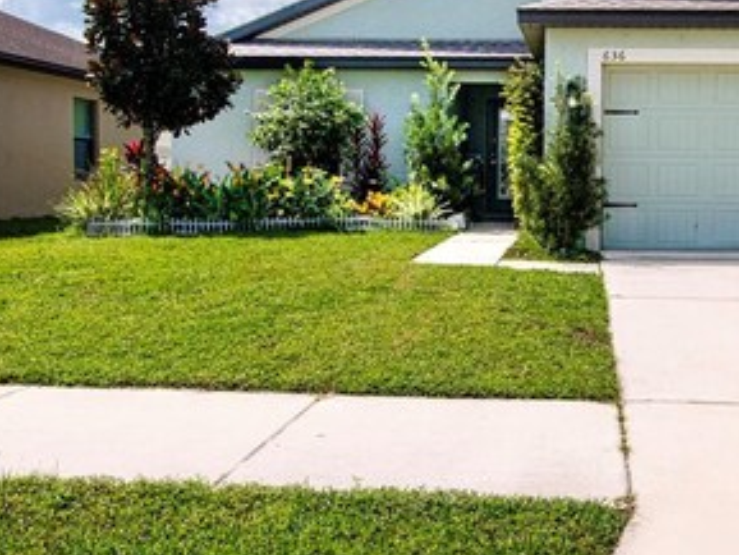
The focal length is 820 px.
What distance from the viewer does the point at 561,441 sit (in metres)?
3.95

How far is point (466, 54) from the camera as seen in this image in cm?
1391

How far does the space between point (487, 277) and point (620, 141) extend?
3234 mm

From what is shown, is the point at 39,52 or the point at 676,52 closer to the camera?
the point at 676,52

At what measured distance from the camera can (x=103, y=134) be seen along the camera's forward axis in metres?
19.1

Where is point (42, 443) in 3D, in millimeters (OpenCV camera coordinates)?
(-1468, 740, 4242)

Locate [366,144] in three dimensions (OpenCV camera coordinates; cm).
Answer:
(0, -225, 1376)

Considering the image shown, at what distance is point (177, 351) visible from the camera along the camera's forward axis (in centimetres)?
567

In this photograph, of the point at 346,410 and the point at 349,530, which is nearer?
the point at 349,530

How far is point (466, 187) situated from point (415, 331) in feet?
23.6

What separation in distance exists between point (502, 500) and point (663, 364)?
2.27 metres

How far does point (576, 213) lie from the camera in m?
9.27

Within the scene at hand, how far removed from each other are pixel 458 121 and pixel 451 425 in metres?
9.95

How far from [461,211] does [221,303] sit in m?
6.59

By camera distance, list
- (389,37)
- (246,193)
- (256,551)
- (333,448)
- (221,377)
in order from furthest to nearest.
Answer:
(389,37), (246,193), (221,377), (333,448), (256,551)

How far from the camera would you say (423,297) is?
22.7ft

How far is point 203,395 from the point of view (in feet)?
16.0

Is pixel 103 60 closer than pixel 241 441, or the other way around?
pixel 241 441

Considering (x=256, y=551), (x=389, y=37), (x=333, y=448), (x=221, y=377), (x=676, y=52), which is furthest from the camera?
(x=389, y=37)

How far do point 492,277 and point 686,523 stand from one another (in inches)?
185

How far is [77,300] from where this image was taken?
24.0ft

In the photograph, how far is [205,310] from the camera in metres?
6.77

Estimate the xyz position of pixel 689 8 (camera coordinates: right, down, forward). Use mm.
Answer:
(3806, -3198, 9018)
